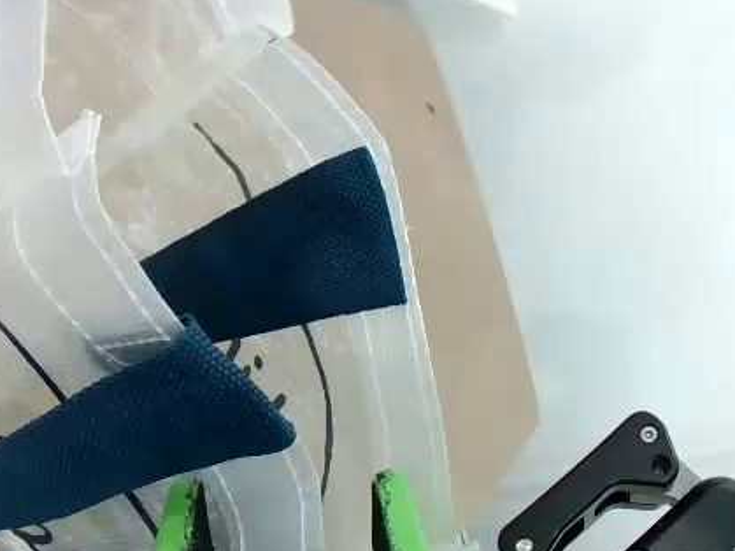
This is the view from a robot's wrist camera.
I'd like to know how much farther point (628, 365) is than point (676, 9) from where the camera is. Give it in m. 0.165
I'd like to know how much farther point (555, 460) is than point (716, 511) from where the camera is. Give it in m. 1.153
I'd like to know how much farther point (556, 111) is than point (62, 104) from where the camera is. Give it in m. 0.837
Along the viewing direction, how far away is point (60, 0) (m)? 0.371
